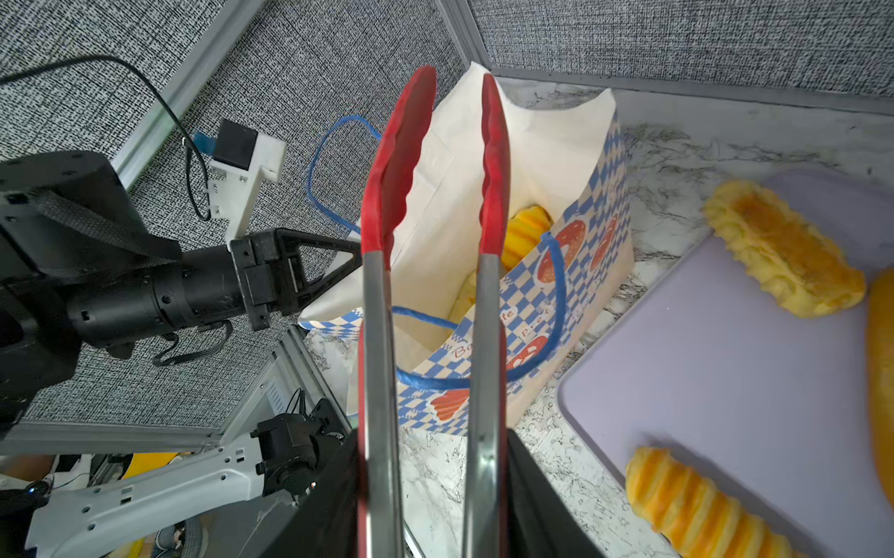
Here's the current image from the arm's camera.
As the wrist camera sees it, which direction, left or right, brings the gripper toward contact with the ribbed roll at <700, 506>? -> Right
If the camera image were accidentally flipped horizontally once, which side of the gripper would the ribbed roll at <700, 506> be on, left or right? -> Left
